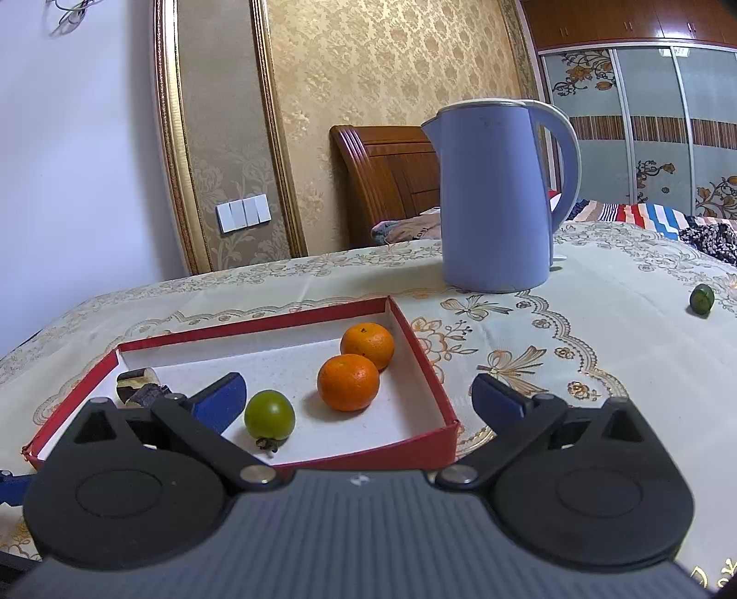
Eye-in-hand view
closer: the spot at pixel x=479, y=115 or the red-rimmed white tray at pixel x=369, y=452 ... The red-rimmed white tray at pixel x=369, y=452.
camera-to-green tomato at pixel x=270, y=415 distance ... 8 inches.
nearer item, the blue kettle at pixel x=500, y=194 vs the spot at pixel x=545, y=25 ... The blue kettle at pixel x=500, y=194.
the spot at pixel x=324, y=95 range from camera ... 46 inches.
